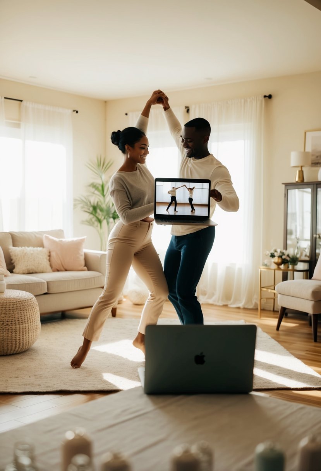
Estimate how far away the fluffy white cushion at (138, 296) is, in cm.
599.6
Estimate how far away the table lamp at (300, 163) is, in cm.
523.8
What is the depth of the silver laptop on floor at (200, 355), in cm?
151.2
